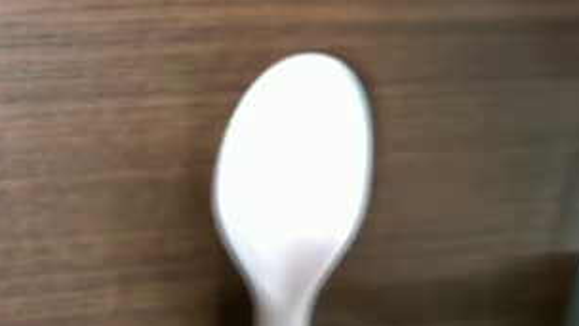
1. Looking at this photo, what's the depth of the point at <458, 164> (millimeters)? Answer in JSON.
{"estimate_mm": 147}
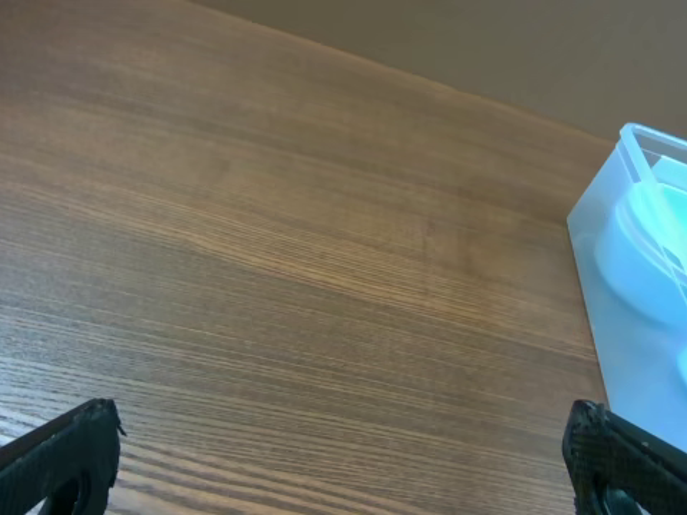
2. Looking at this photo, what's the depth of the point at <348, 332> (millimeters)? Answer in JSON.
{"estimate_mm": 283}
